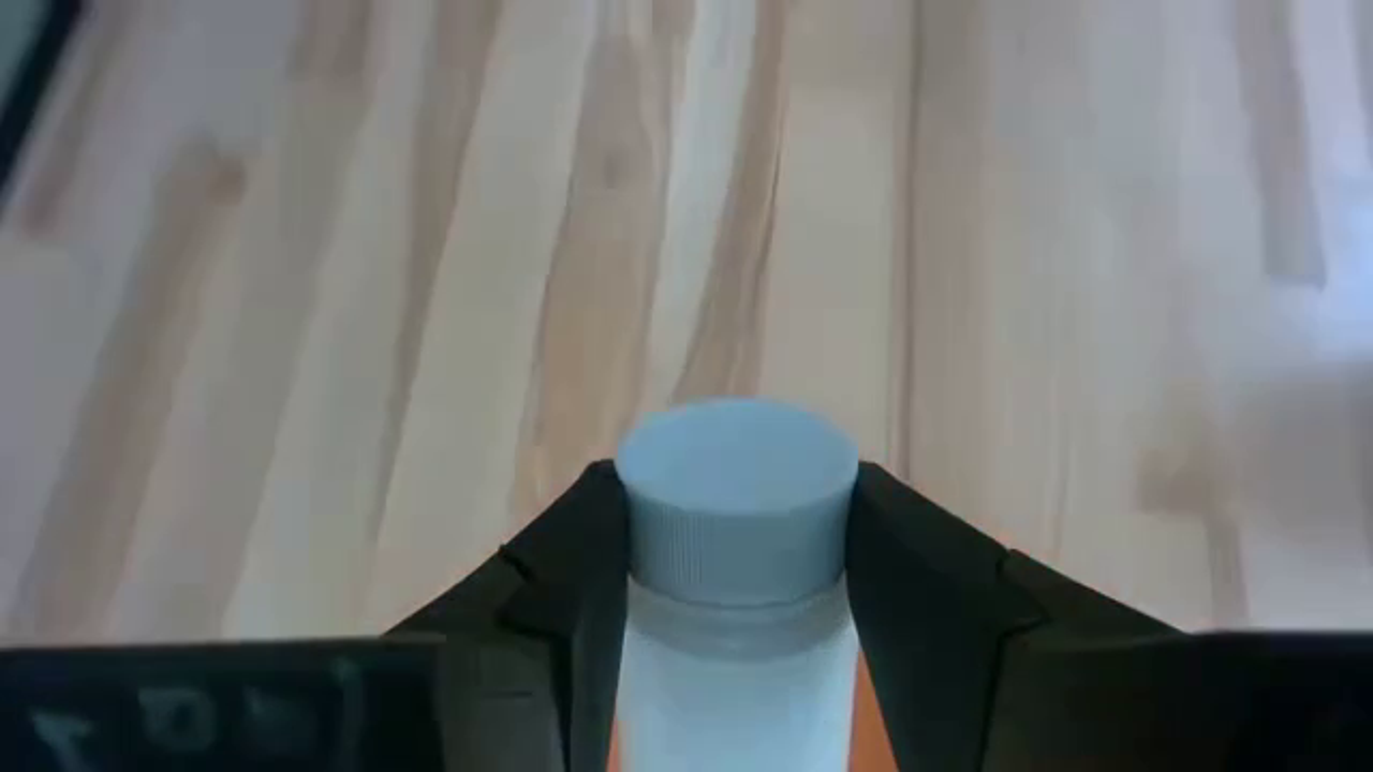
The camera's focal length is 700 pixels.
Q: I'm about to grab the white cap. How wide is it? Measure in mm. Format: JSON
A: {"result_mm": 29}
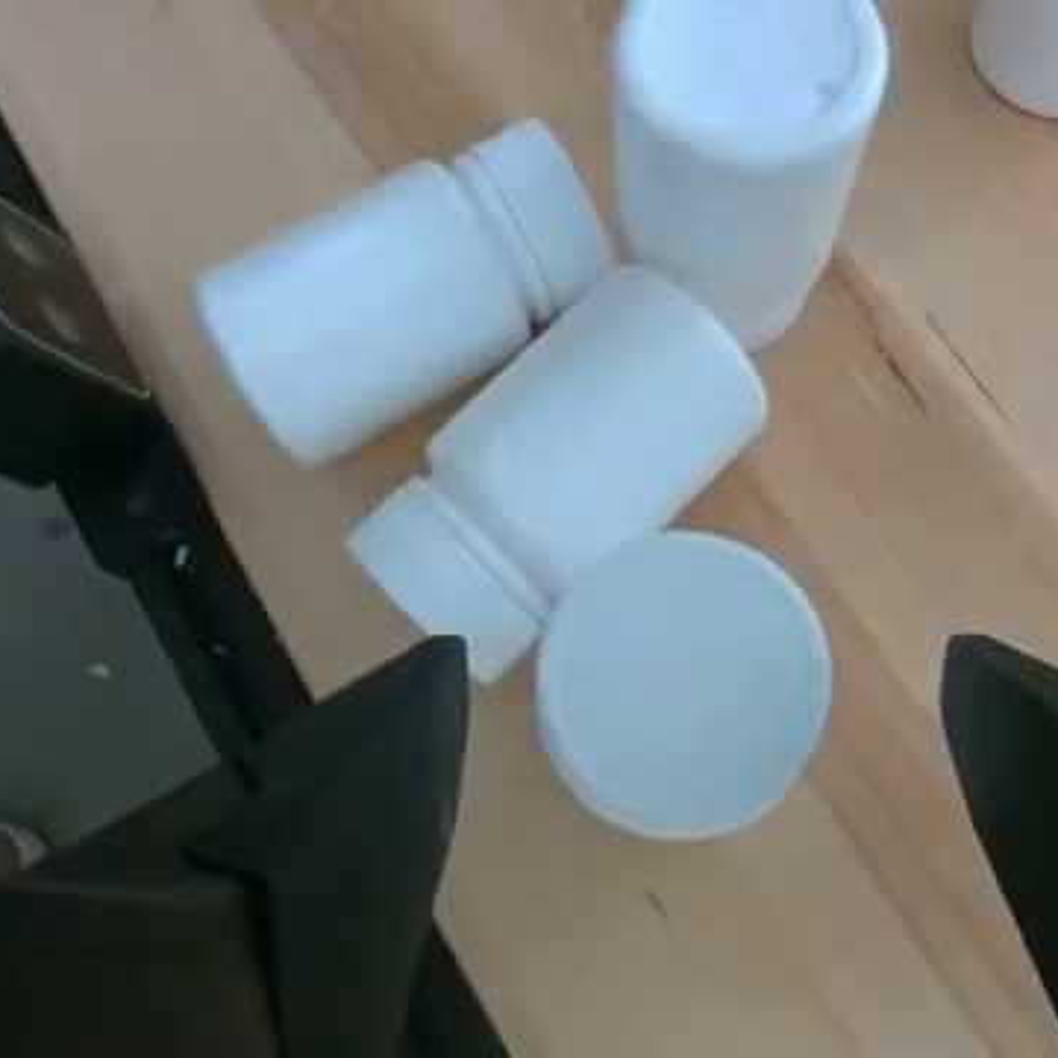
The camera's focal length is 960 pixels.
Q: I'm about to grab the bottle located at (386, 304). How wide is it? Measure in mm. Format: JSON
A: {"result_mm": 37}
